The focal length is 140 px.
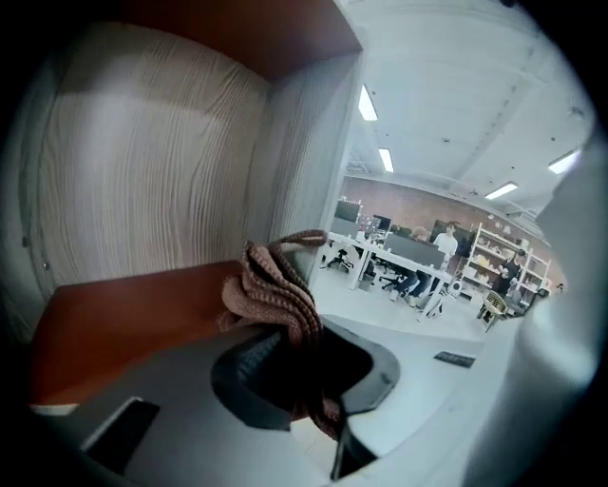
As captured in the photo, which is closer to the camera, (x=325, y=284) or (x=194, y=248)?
(x=194, y=248)

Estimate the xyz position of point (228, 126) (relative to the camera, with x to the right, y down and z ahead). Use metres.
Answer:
(-0.094, -0.144, 0.134)

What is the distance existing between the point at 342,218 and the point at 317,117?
7.341ft

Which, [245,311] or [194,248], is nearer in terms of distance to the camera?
[245,311]

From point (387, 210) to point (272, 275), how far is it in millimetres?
4239

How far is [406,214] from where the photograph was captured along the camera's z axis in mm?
3327

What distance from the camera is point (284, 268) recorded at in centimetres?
10.2

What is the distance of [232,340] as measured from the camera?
6.2 centimetres

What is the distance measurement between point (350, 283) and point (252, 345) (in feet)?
8.648

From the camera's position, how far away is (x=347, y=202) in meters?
2.193

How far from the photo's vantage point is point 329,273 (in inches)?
105.91

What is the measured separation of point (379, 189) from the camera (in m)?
3.614

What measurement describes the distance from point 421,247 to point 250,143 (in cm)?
234.3

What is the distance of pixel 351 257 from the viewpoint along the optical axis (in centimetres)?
287.5

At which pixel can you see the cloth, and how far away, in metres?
[273,290], 0.089 metres

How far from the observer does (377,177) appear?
3.589 m

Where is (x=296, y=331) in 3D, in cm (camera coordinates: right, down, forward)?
(-0.5, 5.7, 8.5)

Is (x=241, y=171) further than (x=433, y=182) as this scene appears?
No
